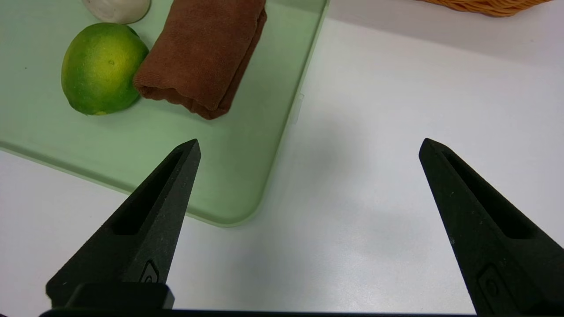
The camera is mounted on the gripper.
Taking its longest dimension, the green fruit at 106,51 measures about 8.0 centimetres.
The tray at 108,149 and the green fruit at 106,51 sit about 9.7 centimetres from each other.
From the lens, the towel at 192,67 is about 22.8 centimetres away.
